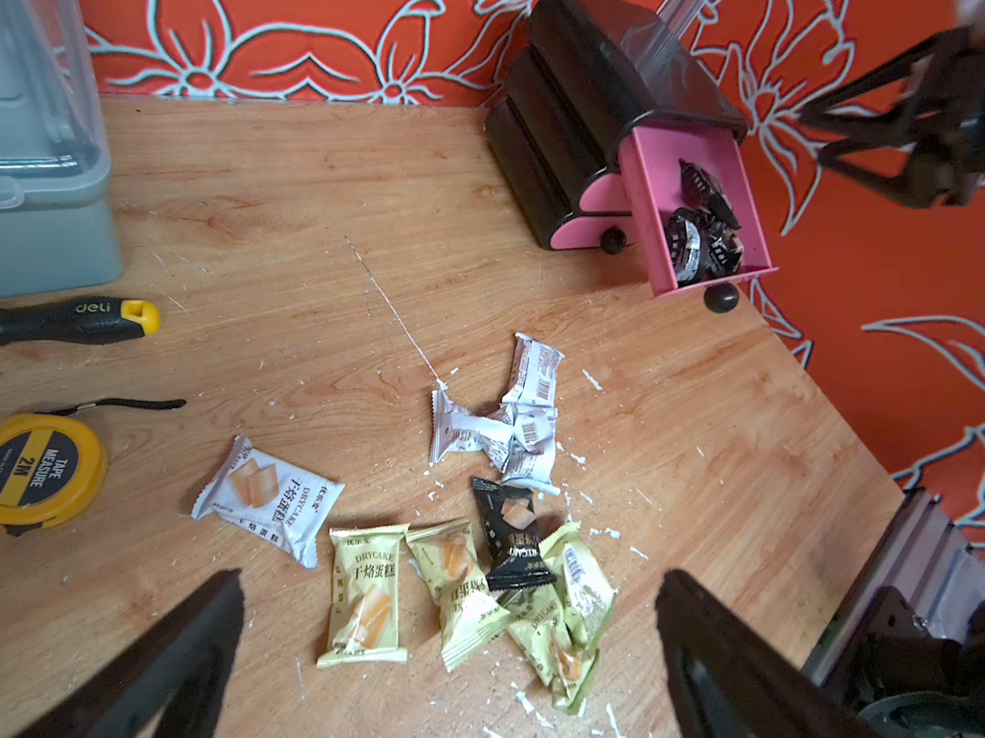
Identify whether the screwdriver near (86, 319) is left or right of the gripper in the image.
left
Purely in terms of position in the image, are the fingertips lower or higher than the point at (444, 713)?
higher
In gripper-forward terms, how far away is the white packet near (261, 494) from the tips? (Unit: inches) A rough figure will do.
6 in
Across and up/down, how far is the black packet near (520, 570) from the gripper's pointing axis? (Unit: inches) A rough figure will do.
2 in to the right, 7 in down
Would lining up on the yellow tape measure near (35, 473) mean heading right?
nope
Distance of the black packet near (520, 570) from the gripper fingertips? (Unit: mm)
238 mm
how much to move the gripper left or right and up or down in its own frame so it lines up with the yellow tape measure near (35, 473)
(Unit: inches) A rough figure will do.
9 in to the left, 3 in down
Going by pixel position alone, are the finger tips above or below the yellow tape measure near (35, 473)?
below
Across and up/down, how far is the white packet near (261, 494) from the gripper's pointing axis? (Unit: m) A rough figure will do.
0.12 m to the left, 0.11 m down
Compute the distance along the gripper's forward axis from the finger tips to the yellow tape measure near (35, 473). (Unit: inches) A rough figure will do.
5 in
